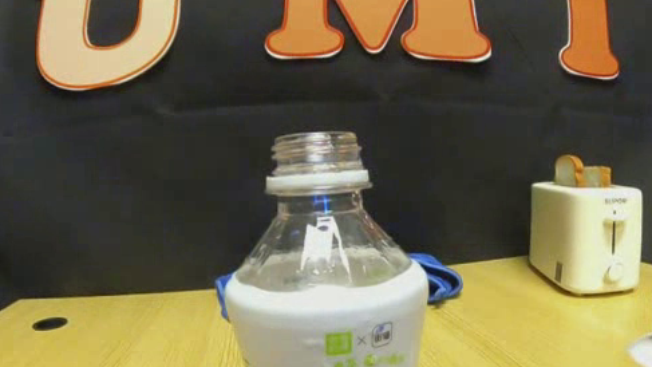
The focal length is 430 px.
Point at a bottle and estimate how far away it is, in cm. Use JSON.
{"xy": [326, 288], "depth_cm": 10.1}
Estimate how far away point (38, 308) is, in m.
0.555
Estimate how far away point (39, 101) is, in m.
0.519
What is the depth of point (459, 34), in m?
0.583
